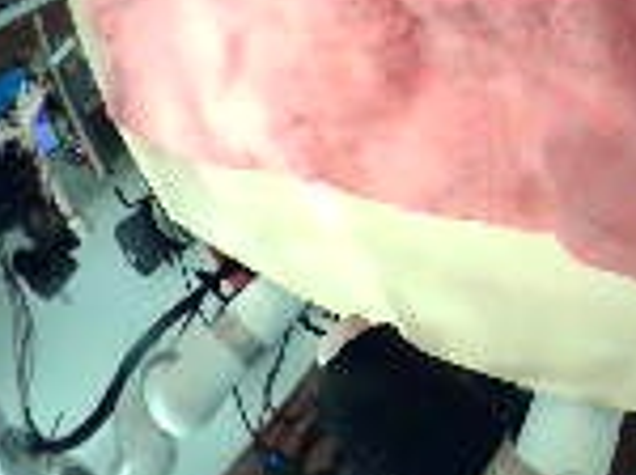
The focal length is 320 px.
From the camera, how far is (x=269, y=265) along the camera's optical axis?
467 mm

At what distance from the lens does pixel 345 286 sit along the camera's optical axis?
0.333 m

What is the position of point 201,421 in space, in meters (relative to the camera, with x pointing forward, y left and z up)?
(0.455, 0.182, -0.275)

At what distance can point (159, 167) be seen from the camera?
58.0 centimetres

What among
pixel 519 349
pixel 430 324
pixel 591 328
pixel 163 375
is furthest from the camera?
pixel 163 375

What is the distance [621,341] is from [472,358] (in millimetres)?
144

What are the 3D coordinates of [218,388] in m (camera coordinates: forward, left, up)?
(0.474, 0.154, -0.225)

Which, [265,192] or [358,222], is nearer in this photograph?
[358,222]

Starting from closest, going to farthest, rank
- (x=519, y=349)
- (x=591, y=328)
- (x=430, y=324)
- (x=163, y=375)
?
(x=591, y=328) → (x=519, y=349) → (x=430, y=324) → (x=163, y=375)

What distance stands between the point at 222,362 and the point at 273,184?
1.062 ft

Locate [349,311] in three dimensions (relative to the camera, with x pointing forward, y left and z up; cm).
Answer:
(38.3, -3.5, -8.8)

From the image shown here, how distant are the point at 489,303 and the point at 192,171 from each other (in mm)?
396

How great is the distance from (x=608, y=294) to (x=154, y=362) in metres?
0.580

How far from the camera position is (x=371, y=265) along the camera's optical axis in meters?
0.266

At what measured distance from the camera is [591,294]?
134 mm

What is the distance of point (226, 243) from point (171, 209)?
285 millimetres

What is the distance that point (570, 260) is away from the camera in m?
0.129

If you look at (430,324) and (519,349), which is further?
(430,324)

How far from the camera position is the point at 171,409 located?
0.434 m

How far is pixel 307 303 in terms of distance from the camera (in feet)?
1.803

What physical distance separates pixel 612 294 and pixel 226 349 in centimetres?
48.3

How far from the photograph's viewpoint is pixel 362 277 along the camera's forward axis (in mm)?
293
